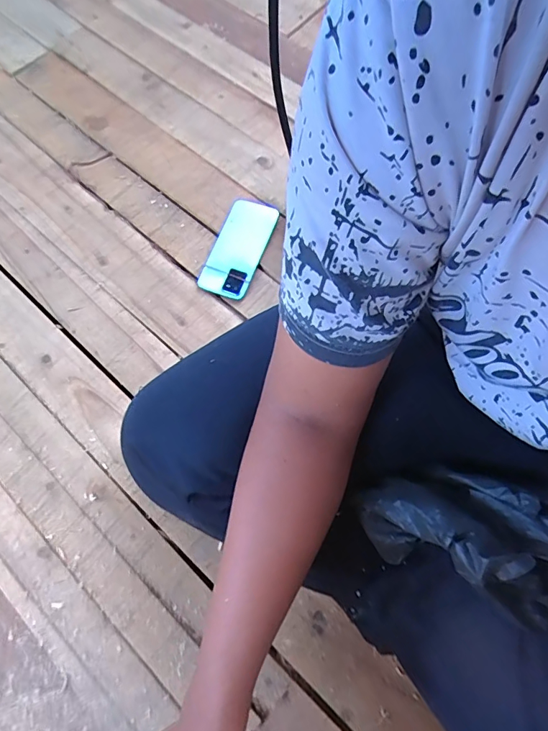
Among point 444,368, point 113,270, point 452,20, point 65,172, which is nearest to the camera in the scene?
point 452,20

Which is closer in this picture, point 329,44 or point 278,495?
point 329,44

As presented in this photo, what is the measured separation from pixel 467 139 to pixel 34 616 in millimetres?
636

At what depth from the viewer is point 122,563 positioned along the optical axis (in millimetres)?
548

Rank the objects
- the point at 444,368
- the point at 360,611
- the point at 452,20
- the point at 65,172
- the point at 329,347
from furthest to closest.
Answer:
the point at 65,172 > the point at 360,611 > the point at 444,368 > the point at 329,347 > the point at 452,20

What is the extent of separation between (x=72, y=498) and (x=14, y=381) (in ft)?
0.627

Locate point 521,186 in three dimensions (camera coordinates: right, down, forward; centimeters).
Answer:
(11.5, -8.3, 20.7)

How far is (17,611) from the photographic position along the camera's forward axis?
0.532 metres

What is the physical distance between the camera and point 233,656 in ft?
1.087

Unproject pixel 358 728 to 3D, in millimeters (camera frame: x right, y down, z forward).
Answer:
(90, 387, 475)

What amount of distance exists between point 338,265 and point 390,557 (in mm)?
309

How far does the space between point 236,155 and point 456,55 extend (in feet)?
2.117

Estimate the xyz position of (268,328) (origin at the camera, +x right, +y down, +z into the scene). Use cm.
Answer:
(-0.6, -4.0, 48.2)

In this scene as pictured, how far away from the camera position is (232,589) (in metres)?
0.347

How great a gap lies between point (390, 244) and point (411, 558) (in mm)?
323

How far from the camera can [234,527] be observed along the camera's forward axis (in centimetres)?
36.6

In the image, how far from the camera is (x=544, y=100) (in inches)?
7.06

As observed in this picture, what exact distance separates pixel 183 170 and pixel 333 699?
78.3 cm

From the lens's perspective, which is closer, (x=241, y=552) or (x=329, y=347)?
(x=329, y=347)

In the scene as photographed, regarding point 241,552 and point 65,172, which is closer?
point 241,552

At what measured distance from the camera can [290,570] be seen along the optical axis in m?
0.359

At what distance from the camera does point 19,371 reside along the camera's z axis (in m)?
0.645

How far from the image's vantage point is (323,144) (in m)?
0.222
